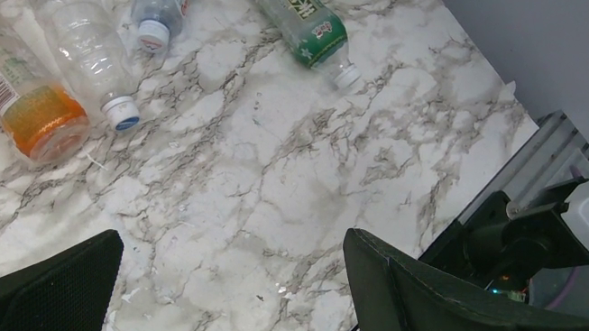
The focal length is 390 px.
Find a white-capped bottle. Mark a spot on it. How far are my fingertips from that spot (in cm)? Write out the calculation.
Where the fingertips would meet: pixel (231, 237), depth ≈ 14.9 cm
White-capped bottle: pixel (161, 5), depth ≈ 39.5 cm
Ahead = object depth - fingertip depth = 39.5 - 14.9 = 24.6 cm
Right of the fingertips ≈ -8.4 cm
Down from the fingertips ≈ -20.4 cm
Straight-line distance = sqrt(ahead^2 + right^2 + down^2) = sqrt(24.6^2 + (-8.4)^2 + (-20.4)^2) = 33.0 cm
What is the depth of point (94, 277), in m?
0.12
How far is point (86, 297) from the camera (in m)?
0.12
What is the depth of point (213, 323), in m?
0.38
